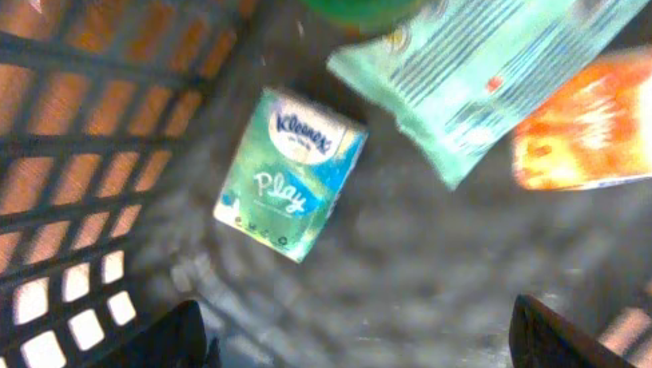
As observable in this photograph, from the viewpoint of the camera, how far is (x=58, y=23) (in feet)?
0.476

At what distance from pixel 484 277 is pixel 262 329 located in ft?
0.450

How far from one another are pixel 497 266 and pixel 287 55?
16.1 centimetres

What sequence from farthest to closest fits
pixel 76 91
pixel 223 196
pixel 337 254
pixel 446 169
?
pixel 337 254 > pixel 223 196 > pixel 446 169 > pixel 76 91

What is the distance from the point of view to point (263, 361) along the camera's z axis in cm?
27.8

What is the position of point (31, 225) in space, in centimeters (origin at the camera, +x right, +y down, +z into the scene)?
(-12.6, 1.8, 19.6)

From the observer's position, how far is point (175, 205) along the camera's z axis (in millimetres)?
268

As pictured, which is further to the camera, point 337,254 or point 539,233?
point 337,254

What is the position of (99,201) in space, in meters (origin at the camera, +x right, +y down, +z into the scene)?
(-0.111, 0.008, 0.222)

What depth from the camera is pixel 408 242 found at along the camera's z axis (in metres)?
0.239

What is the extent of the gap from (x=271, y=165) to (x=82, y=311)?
0.448ft

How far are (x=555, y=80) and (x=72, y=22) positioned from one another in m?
0.188

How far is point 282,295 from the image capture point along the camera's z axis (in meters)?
0.266

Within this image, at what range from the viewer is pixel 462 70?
0.580 ft

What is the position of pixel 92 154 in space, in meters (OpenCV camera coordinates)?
(-0.102, -0.013, 0.199)

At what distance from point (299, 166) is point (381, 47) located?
0.072 meters

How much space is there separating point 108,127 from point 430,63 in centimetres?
14.2

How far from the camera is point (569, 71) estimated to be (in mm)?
181

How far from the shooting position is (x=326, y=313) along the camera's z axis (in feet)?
0.855

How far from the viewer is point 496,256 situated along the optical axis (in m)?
0.227

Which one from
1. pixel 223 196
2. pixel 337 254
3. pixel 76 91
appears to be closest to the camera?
pixel 76 91

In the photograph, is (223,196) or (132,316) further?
(132,316)
